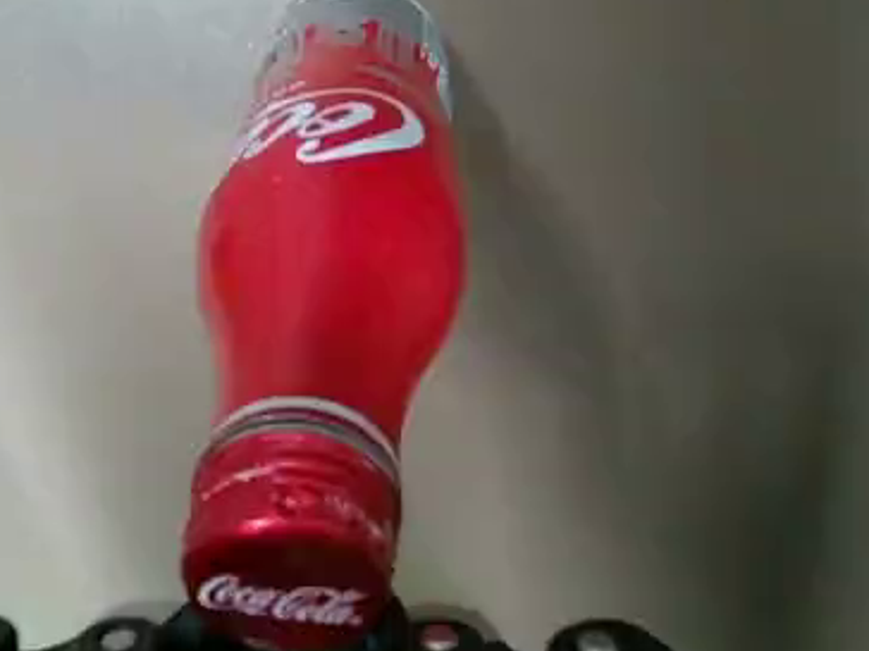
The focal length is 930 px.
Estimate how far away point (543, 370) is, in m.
0.334
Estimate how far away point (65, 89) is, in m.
0.283
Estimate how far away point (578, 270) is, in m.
0.307
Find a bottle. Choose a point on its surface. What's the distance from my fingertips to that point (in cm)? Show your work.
Where the fingertips would meet: pixel (318, 566), depth: about 15.6 cm
Bottle: pixel (333, 218), depth: about 15.3 cm
Forward = object depth - fingertip depth = 15.3 - 15.6 = -0.3 cm
Right of the fingertips: about 0.3 cm
Down from the fingertips: about -5.9 cm
Total distance = sqrt(forward^2 + right^2 + down^2) = sqrt((-0.3)^2 + 0.3^2 + (-5.9)^2) = 5.9 cm
